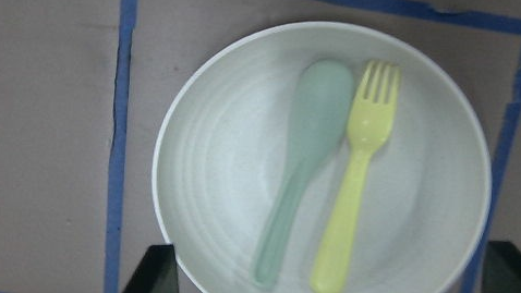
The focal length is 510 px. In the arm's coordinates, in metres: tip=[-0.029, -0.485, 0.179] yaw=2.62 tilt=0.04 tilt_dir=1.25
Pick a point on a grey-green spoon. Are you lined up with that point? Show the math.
Grey-green spoon: pixel (320, 105)
Spot straight below the gripper: (313, 132)
Gap right in the picture ≈ 0.004 m
Gap up in the picture ≈ 0.017 m
Picture right, in the arm's axes = (cos(yaw), sin(yaw)) = (cos(2.62), sin(2.62)) = (-0.867, 0.498)
Picture up, in the arm's axes = (-sin(yaw), cos(yaw)) = (-0.498, -0.867)
Move = gap right × picture right + gap up × picture up = 0.004 × (-0.867, 0.498) + 0.017 × (-0.498, -0.867) = (-0.012, -0.013) m
Target = tip + move = (-0.029, -0.485) + (-0.012, -0.013) = (-0.041, -0.498) m
Length of the move = √((-0.012)² + (-0.013)²) = 0.018 m
Lined up (within 0.02 m)? 0.018 < 0.02, so yes
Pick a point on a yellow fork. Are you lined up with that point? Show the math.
Yellow fork: pixel (372, 116)
Spot straight below the gripper: (313, 132)
Gap right in the picture ≈ 0.034 m
Gap up in the picture ≈ 0.013 m
Picture right, in the arm's axes = (cos(yaw), sin(yaw)) = (cos(2.62), sin(2.62)) = (-0.867, 0.498)
Picture up, in the arm's axes = (-sin(yaw), cos(yaw)) = (-0.498, -0.867)
Move = gap right × picture right + gap up × picture up = 0.034 × (-0.867, 0.498) + 0.013 × (-0.498, -0.867) = (-0.036, 0.006) m
Target = tip + move = (-0.029, -0.485) + (-0.036, 0.006) = (-0.065, -0.479) m
Length of the move = √((-0.036)² + 0.006²) = 0.036 m
Lined up (within 0.02 m)? 0.036 ≥ 0.02, so no
